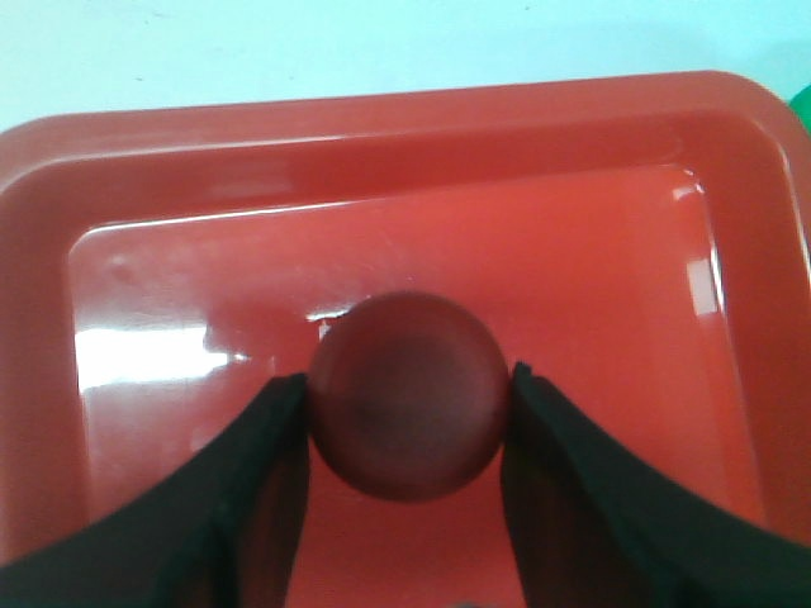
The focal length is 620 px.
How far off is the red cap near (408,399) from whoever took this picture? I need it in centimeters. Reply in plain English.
The estimated depth of the red cap near (408,399) from the camera is 11.2 cm.
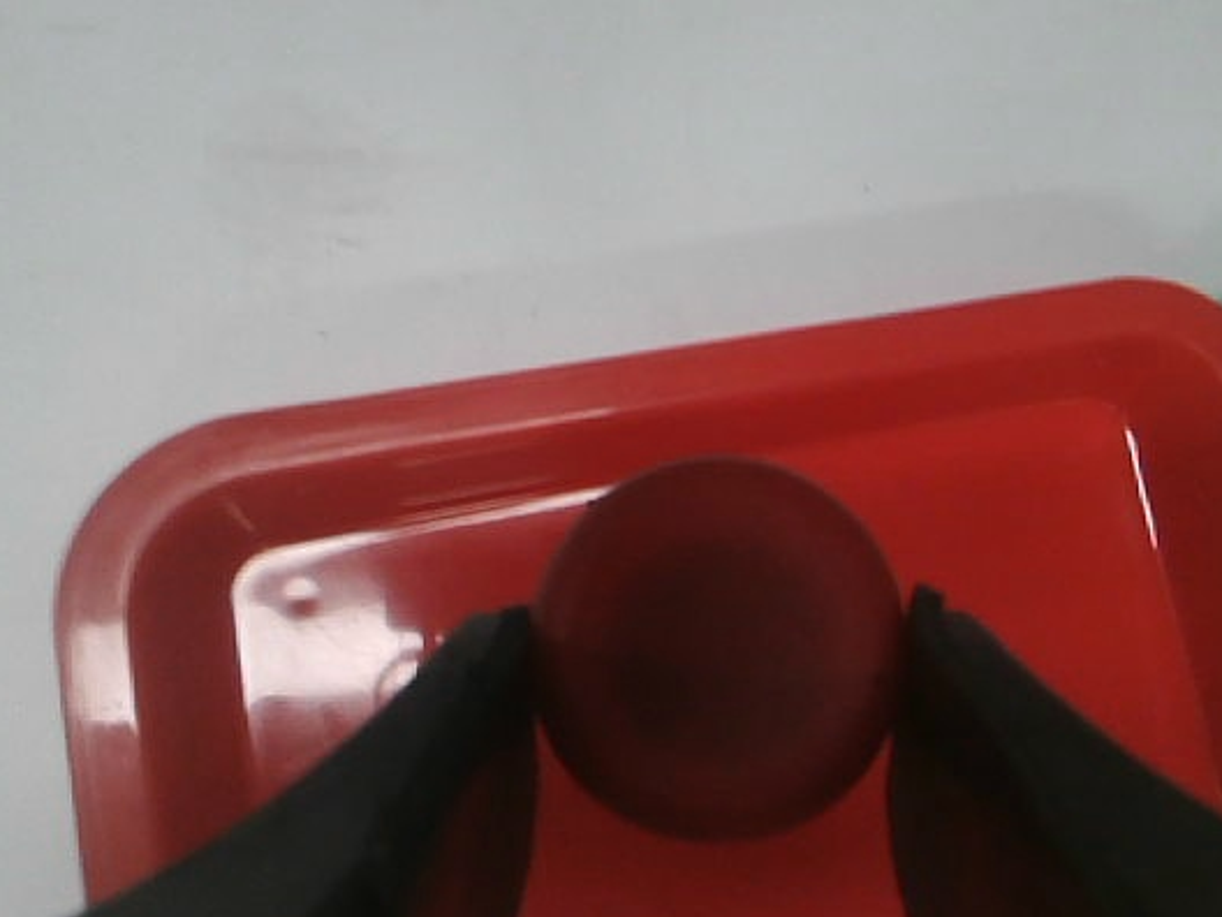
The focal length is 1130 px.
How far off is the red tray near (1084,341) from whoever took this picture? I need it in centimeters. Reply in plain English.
The estimated depth of the red tray near (1084,341) from the camera is 26.4 cm.
